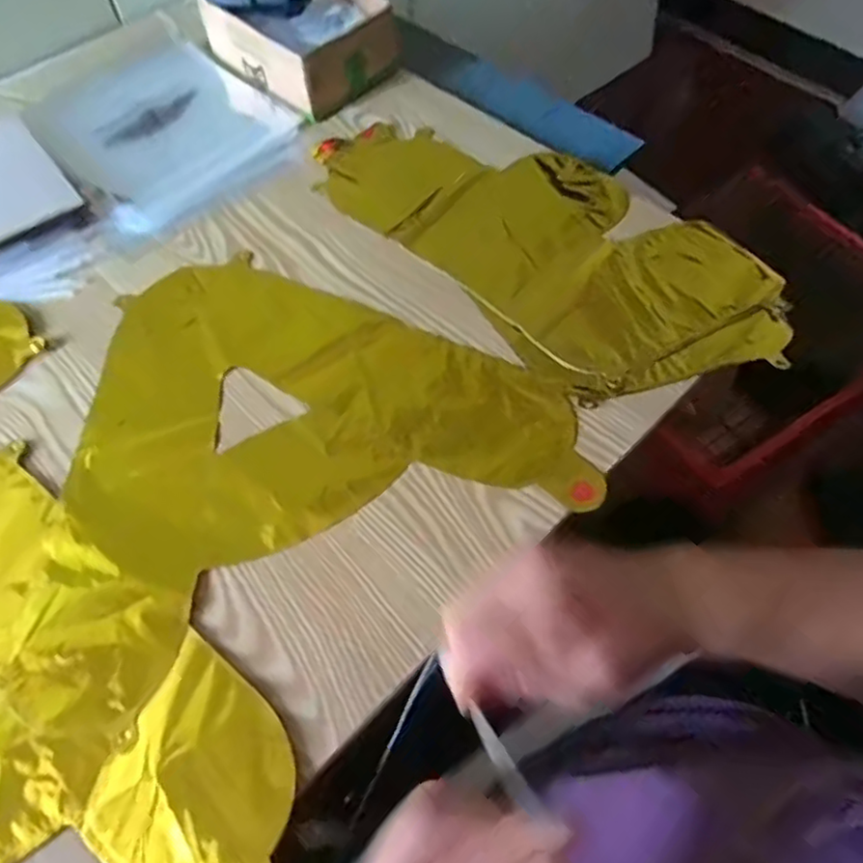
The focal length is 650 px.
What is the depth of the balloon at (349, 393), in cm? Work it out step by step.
Endpoints: (64, 503), (572, 400)
Actual size ≈ 39.5 cm
Size in pixels = √((572 - 64)² + (503 - 400)²) = 518 px
Depth = focal length × actual size / size in pixels = 650 × 39.5 / 518 = 49.6 cm
